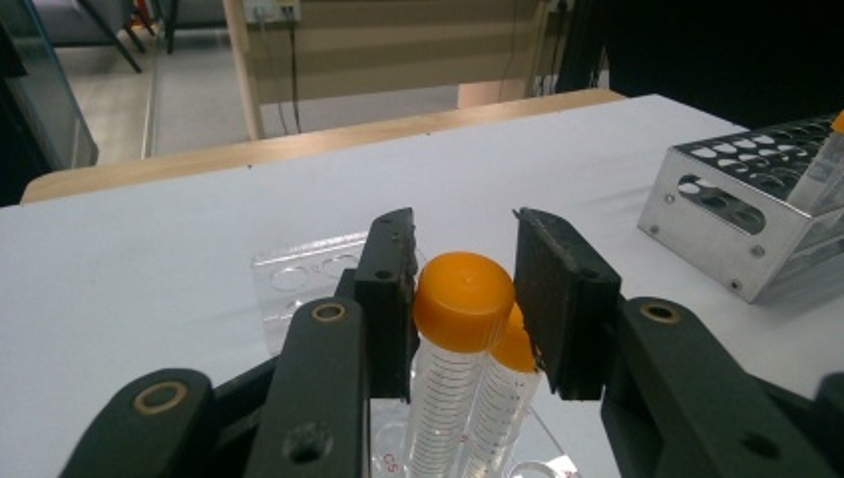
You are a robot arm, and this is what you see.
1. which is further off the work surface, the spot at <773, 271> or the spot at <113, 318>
The spot at <773, 271>
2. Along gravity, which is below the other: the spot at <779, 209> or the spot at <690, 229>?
The spot at <690, 229>
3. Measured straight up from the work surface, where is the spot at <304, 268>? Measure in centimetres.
About 7.0 centimeters
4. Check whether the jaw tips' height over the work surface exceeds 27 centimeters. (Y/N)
N
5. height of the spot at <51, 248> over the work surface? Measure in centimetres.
About 0.0 centimeters
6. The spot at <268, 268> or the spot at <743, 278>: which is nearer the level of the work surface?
The spot at <743, 278>
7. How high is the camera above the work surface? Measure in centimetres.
About 20.4 centimeters
